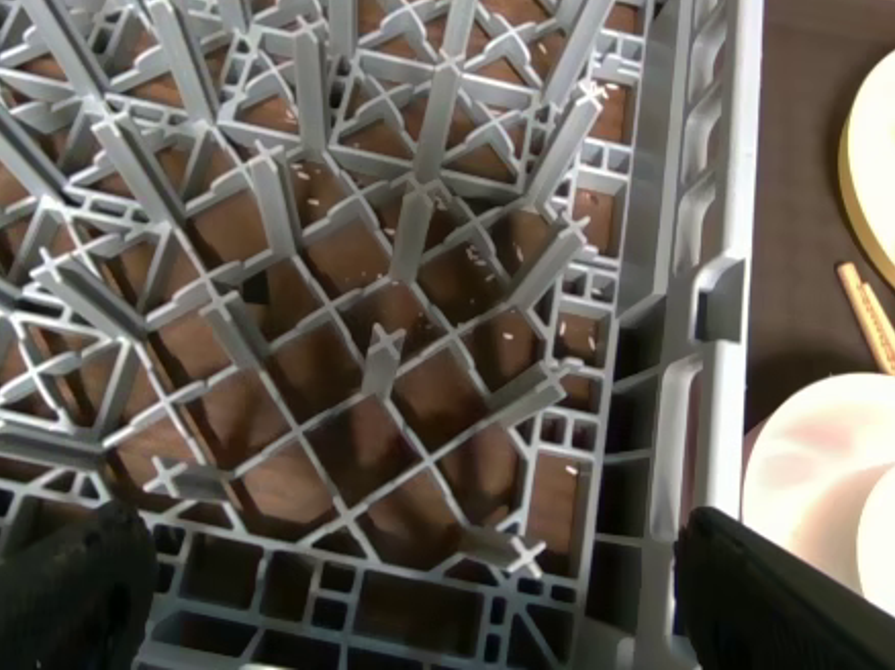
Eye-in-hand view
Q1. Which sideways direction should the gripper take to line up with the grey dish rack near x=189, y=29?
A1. left

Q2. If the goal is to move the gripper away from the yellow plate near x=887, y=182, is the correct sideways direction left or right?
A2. left

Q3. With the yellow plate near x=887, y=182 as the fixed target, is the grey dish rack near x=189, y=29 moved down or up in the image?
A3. down

